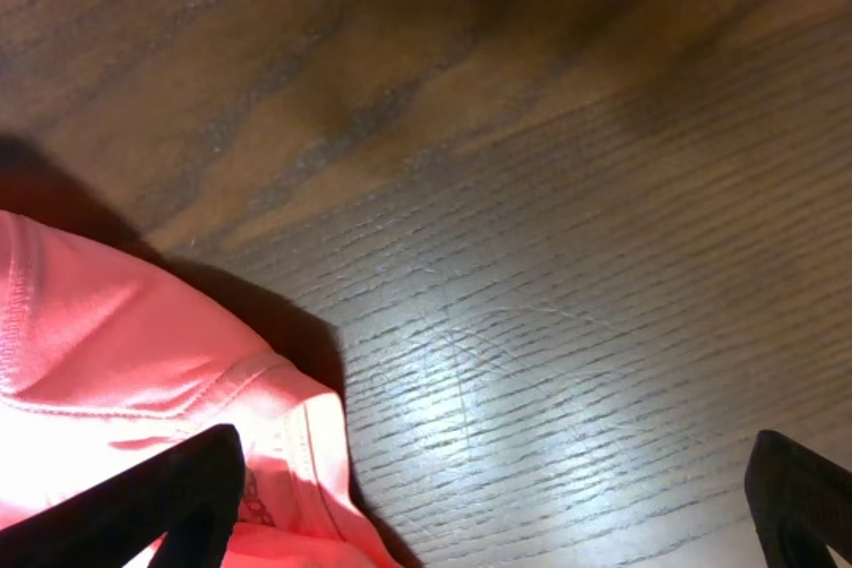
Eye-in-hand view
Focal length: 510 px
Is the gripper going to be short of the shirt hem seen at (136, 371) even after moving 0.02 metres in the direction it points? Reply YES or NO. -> YES.
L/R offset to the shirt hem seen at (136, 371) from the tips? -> 3.8 inches to the left, more or less.
